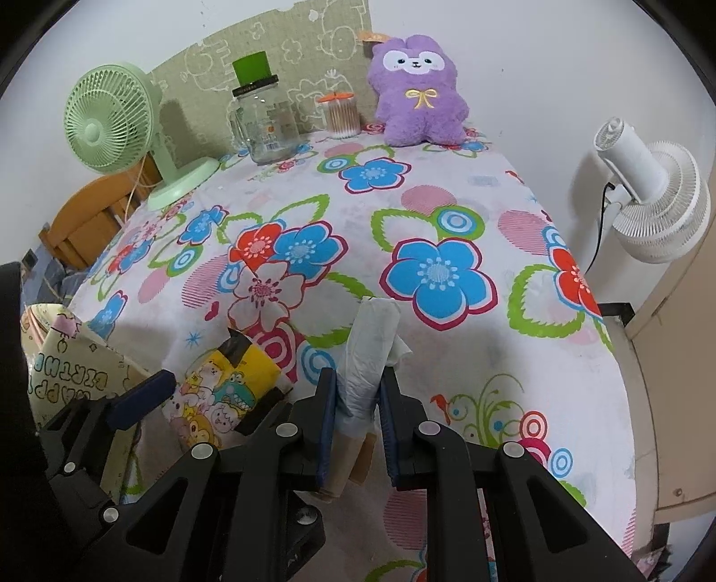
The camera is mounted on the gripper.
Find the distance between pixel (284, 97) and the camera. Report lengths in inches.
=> It's about 12.7 inches away.
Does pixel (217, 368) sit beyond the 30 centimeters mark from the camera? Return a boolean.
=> False
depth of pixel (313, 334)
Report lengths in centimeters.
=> 17.4 centimeters.
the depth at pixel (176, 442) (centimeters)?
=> 13.9 centimeters, roughly.
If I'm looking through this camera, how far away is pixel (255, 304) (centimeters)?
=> About 19.9 centimeters from the camera.
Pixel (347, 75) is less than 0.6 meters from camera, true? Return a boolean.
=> True
